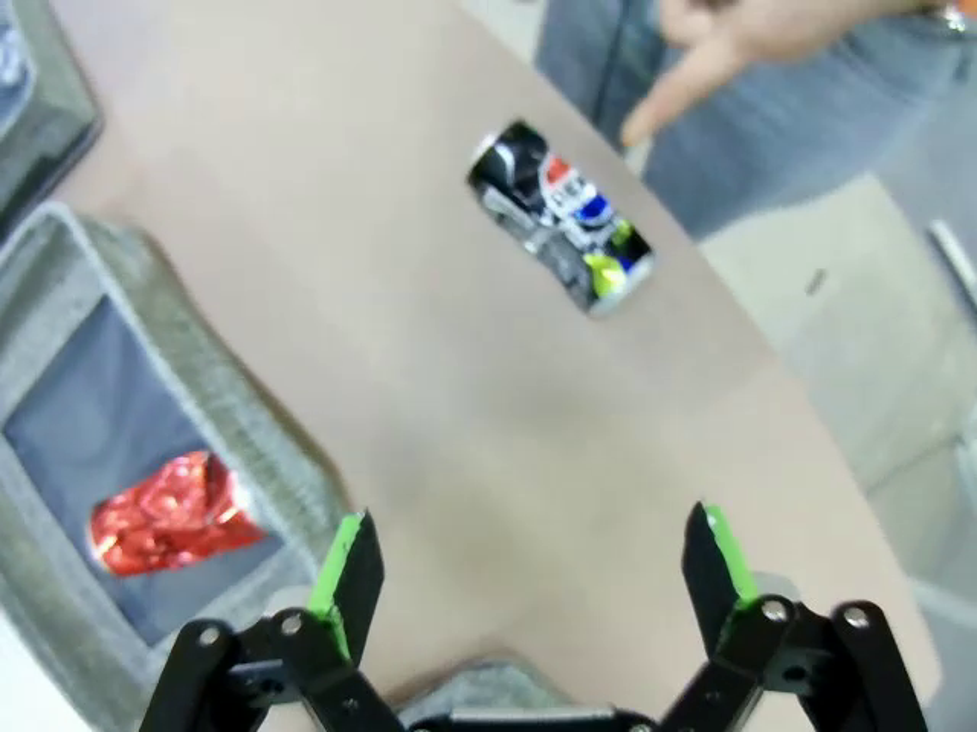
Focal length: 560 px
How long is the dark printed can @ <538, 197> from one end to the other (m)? 0.111 metres.
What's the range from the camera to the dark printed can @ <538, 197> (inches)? 11.4 inches.
